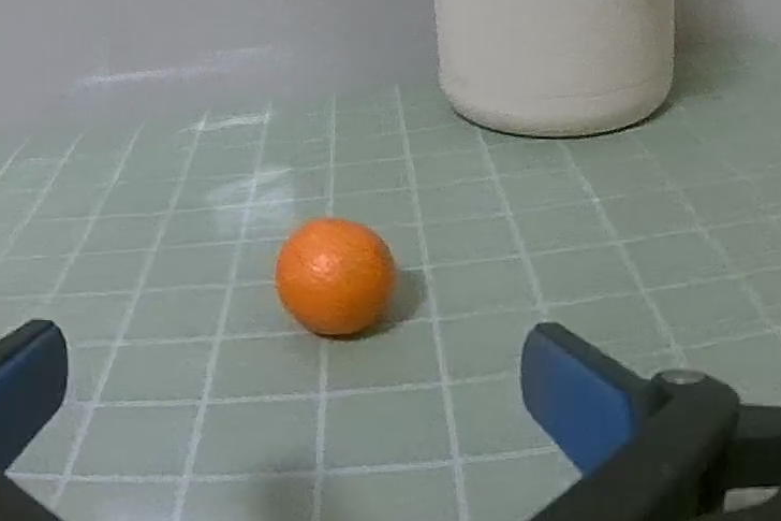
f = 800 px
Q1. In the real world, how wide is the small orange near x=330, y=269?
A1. 37 millimeters

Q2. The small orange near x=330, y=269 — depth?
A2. 242 millimeters

